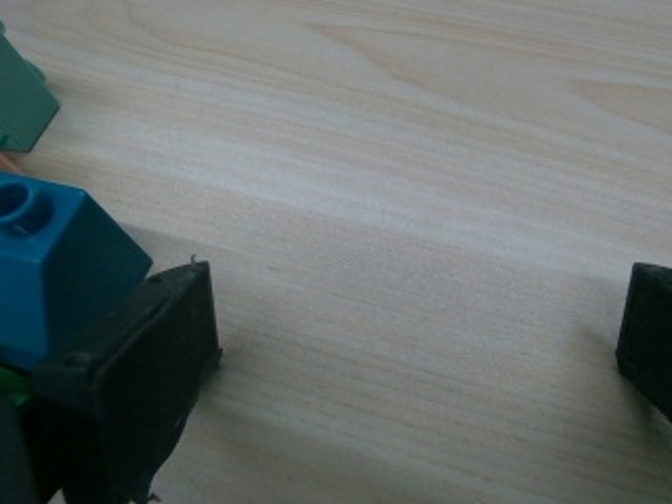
1. How far off is the spot at pixel <599, 383> from whoever took this picture?
1) 3.7 inches
2) 7.9 inches
1)
2. Does the camera see the spot at pixel <488, 442> from a shorter distance than the spot at pixel <240, 22>?
1) No
2) Yes
2)
3. What's the camera depth reading for the spot at pixel <332, 43>?
1) 5.8 inches
2) 4.1 inches
1)
